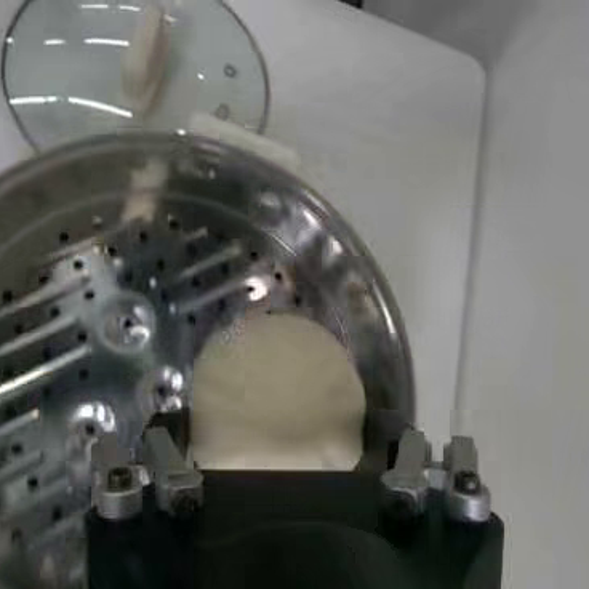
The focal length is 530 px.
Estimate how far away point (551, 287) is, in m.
0.489
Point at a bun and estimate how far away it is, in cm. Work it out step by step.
Location: (272, 396)
Edge pixels: (194, 390), (364, 390)
Size in pixels = 364 - 194 = 170 px
True size: about 7.3 cm
Depth = focal length * true size / size in pixels = 530 * 7.3 / 170 = 22.8 cm
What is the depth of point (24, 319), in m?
0.344
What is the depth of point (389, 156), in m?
0.625
